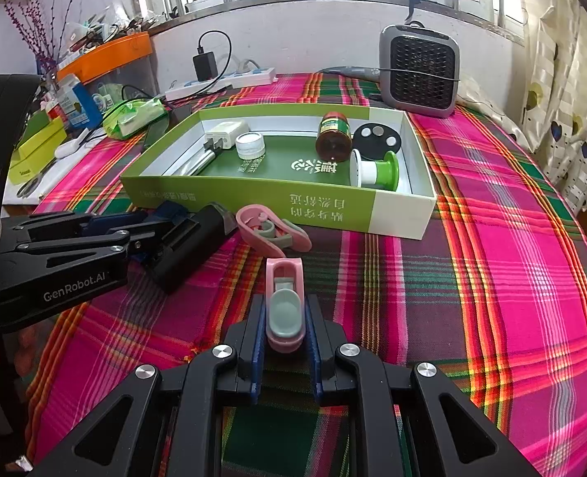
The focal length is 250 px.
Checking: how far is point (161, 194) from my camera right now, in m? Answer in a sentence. I'd estimate 0.178 metres.
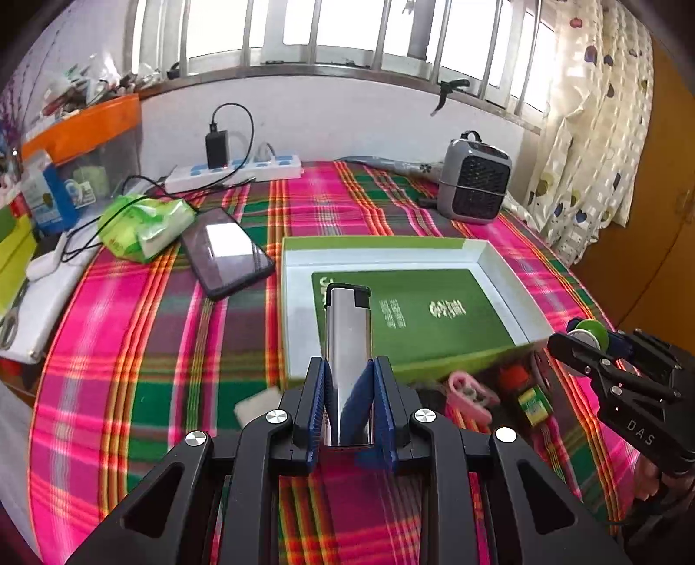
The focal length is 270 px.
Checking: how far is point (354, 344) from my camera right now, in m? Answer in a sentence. I'd estimate 0.119 metres.
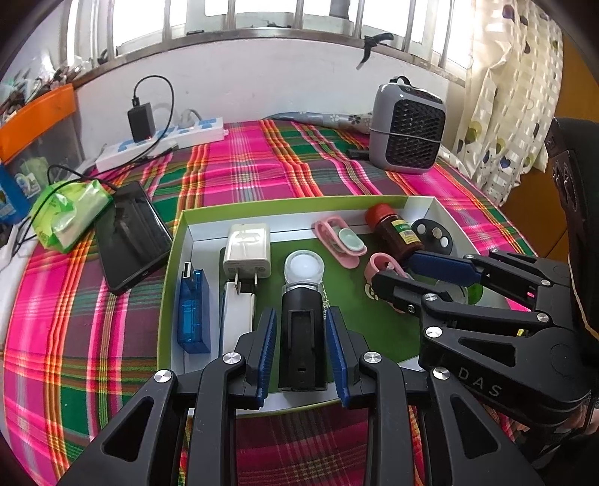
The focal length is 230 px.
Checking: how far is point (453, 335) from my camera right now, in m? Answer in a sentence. I'd estimate 0.072 metres.
